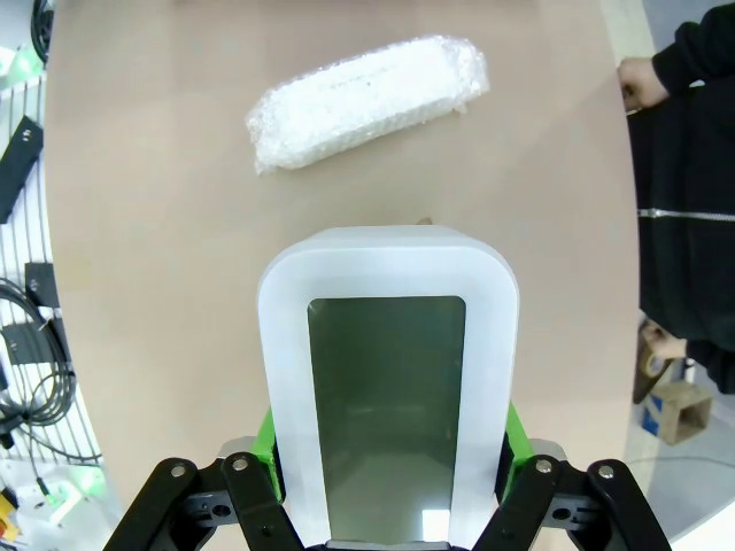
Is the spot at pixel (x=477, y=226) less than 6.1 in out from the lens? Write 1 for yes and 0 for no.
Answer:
0
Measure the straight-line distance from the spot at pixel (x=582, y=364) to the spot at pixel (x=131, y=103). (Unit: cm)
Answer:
approx 51.4 cm
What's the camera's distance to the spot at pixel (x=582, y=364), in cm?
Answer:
I'd estimate 39.5 cm.
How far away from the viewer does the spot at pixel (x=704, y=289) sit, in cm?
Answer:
I'd say 36.5 cm.
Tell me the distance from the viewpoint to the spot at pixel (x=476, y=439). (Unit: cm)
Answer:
I'd say 10.3 cm.
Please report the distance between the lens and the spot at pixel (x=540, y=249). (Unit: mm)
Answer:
About 371 mm.
